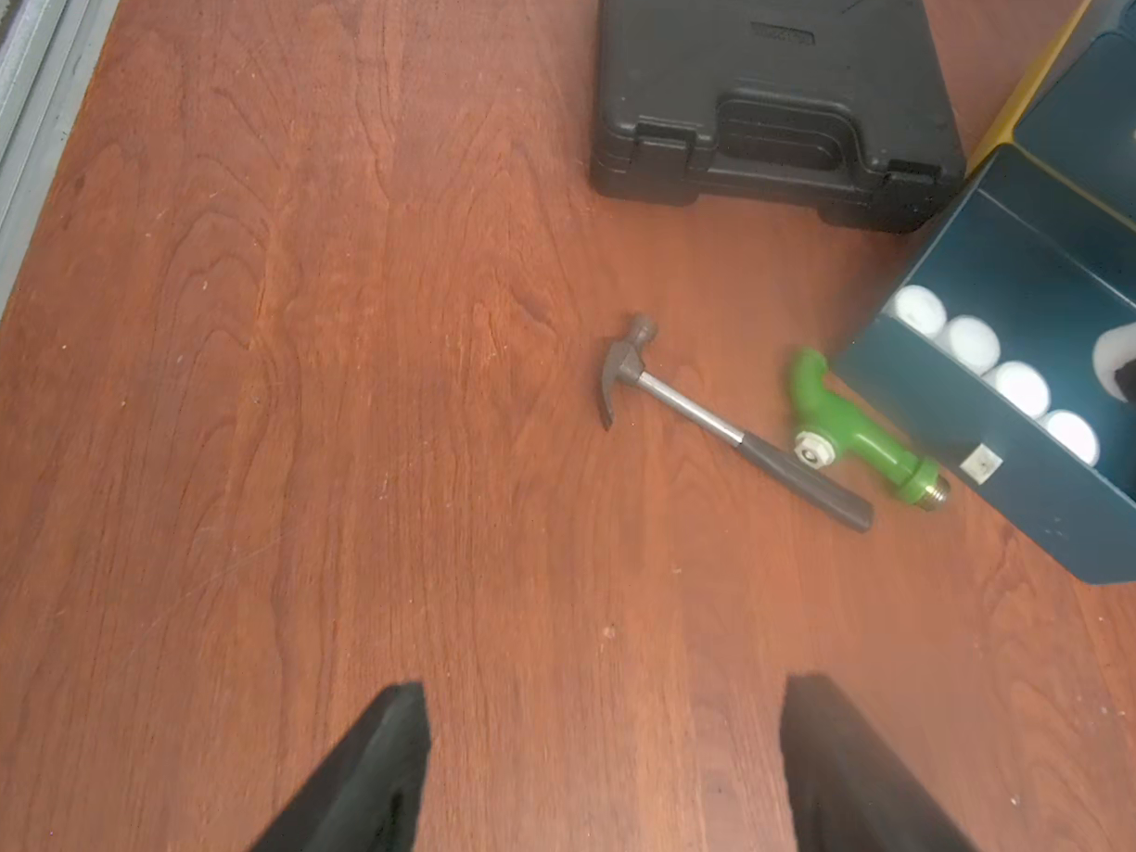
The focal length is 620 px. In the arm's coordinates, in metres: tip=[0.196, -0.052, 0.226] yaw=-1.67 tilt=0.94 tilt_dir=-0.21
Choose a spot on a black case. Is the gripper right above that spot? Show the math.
Black case: at (769, 68)
Where the gripper would land: (541, 680)
Gap right in the picture ≈ 0.123 m
Gap up in the picture ≈ 0.320 m
Picture right, in the arm's axes = (cos(yaw), sin(yaw)) = (cos(-1.67), sin(-1.67)) = (-0.099, -0.995)
Picture up, in the arm's axes = (-sin(yaw), cos(yaw)) = (0.995, -0.099)
Move = gap right × picture right + gap up × picture up = 0.123 × (-0.099, -0.995) + 0.320 × (0.995, -0.099) = (0.306, -0.154) m
Goal = tip + move = (0.196, -0.052) + (0.306, -0.154) = (0.502, -0.206) m
Distance to move = √(0.306² + (-0.154)²) = 0.343 m
Lined up (within 0.02 m)? 0.343 ≥ 0.02, so no
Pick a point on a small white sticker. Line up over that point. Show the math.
Small white sticker: at (979, 465)
Where the gripper would land: (541, 680)
Gap right in the picture ≈ 0.231 m
Gap up in the picture ≈ 0.096 m
Picture right, in the arm's axes = (cos(yaw), sin(yaw)) = (cos(-1.67), sin(-1.67)) = (-0.099, -0.995)
Picture up, in the arm's axes = (-sin(yaw), cos(yaw)) = (0.995, -0.099)
Move = gap right × picture right + gap up × picture up = 0.231 × (-0.099, -0.995) + 0.096 × (0.995, -0.099) = (0.073, -0.239) m
Goal = tip + move = (0.196, -0.052) + (0.073, -0.239) = (0.269, -0.291) m
Distance to move = √(0.073² + (-0.239)²) = 0.250 m
Lined up before moving (within 0.02 m)? 0.250 ≥ 0.02, so no
